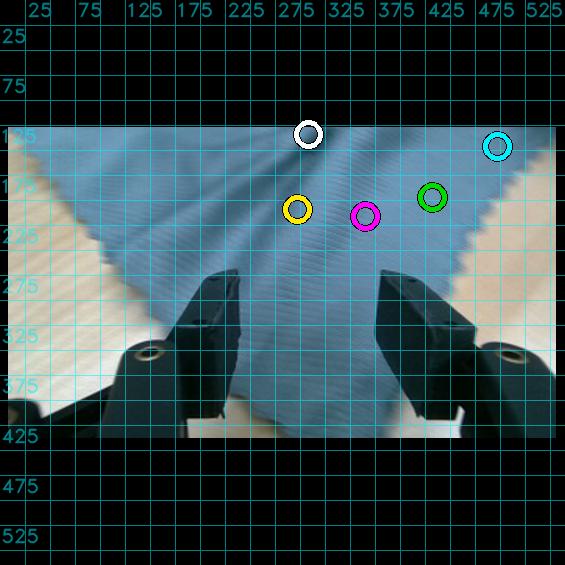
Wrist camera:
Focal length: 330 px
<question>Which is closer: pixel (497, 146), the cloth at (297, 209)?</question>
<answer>the cloth at (297, 209)</answer>
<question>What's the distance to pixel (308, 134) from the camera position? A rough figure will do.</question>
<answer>around 7in</answer>
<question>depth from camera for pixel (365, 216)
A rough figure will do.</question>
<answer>around 6in</answer>
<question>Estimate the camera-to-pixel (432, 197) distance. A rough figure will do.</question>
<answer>around 6in</answer>
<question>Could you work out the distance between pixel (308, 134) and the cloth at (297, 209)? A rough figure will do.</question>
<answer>around 2in</answer>
